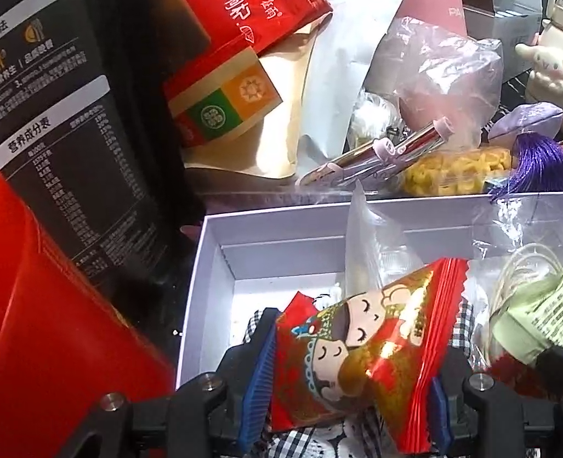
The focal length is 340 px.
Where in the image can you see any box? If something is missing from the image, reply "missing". (211, 243)
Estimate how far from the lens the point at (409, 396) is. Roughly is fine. 73 mm.
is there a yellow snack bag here yes
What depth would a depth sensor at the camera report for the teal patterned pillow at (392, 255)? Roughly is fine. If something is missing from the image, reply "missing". missing
